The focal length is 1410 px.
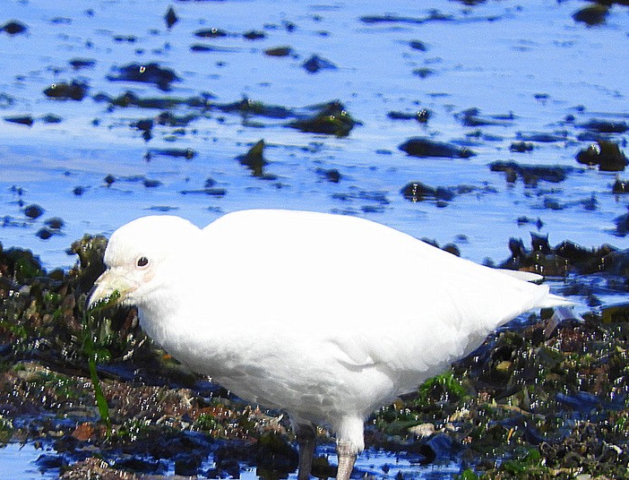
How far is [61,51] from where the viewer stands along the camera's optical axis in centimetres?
1362

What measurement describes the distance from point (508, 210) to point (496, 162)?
3.41 feet

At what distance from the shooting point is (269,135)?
36.2 feet

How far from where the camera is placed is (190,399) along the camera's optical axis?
250 inches

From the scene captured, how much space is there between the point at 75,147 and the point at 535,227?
3517 millimetres

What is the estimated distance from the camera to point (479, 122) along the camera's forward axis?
1154 centimetres

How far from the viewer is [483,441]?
239 inches

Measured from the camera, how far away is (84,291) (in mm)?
7060

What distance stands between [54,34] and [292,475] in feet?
31.0

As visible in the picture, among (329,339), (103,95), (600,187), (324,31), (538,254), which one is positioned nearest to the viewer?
(329,339)

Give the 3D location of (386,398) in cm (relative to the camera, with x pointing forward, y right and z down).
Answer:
(554, 28, 62)

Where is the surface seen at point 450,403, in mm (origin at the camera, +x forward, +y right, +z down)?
(6468, 620, 747)

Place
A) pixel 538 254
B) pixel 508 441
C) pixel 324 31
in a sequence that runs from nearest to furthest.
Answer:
pixel 508 441, pixel 538 254, pixel 324 31

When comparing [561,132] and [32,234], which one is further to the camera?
[561,132]

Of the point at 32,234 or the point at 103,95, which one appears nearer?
the point at 32,234

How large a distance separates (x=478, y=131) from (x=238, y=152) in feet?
6.68

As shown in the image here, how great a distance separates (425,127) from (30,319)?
16.9 feet

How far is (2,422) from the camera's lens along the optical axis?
5888 mm

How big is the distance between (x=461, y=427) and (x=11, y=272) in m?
2.61

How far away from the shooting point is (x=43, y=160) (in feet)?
33.2

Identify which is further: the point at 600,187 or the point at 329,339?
the point at 600,187

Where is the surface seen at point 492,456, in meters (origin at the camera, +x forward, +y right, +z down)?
(5.98, 0.75, 0.91)

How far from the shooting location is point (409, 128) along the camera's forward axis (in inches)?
444
